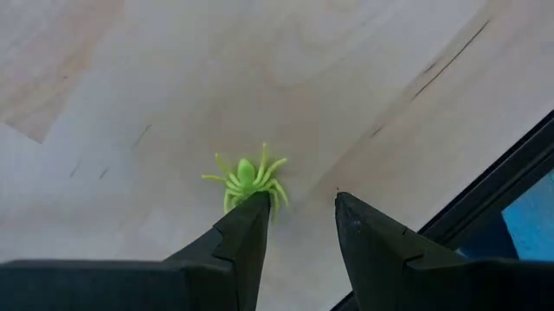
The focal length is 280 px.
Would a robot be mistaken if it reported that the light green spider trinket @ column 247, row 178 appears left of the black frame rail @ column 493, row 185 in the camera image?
no
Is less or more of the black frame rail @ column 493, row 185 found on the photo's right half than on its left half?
more
